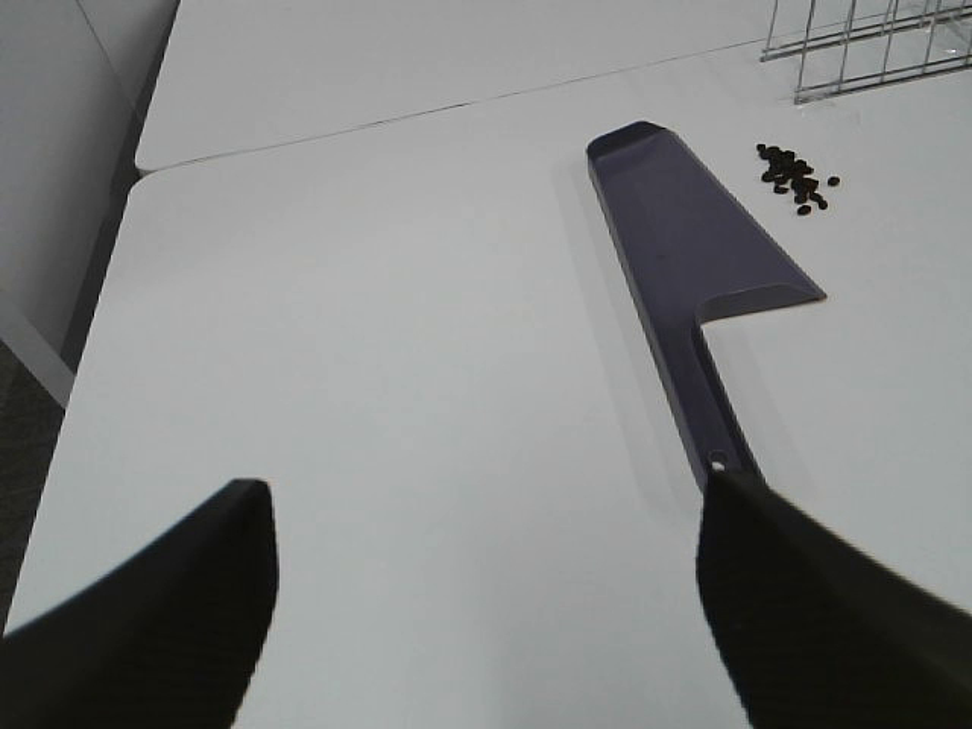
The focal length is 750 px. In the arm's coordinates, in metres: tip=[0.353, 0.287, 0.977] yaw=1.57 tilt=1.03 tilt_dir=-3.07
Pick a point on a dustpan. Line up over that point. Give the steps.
Dustpan: at (690, 251)
Where the gripper would land: below the image
Gap right in the image ~ 0.120 m
Gap up in the image ~ 0.321 m
Image right, in the arm's axes = (cos(yaw), sin(yaw)) = (cos(1.57), sin(1.57)) = (0.001, 1.000)
Image up, in the arm's axes = (-sin(yaw), cos(yaw)) = (-1.000, 0.001)
Move = gap right * image right + gap up * image up = 0.120 * (0.001, 1.000) + 0.321 * (-1.000, 0.001) = (-0.321, 0.120) m
New position = tip + move = (0.353, 0.287) + (-0.321, 0.120) = (0.032, 0.407) m
Length of the move = sqrt((-0.321)**2 + 0.120**2) = 0.343 m
Lined up to begin with (within 0.02 m)? 0.343 >= 0.02, so no
